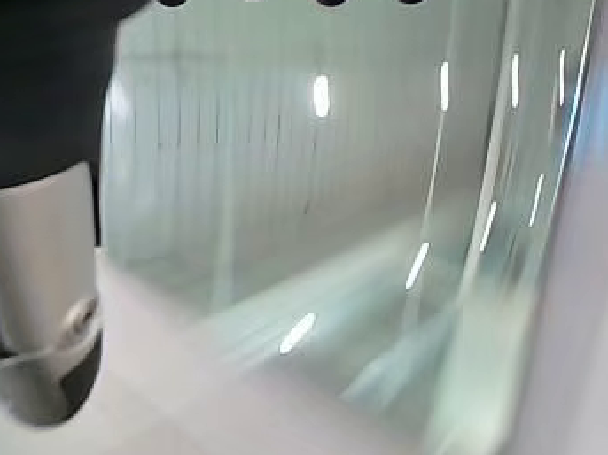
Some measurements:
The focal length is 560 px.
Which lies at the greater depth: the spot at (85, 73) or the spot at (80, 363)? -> spot at (80, 363)
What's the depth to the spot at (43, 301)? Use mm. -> 76
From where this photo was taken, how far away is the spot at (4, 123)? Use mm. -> 60
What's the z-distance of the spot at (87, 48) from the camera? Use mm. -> 60
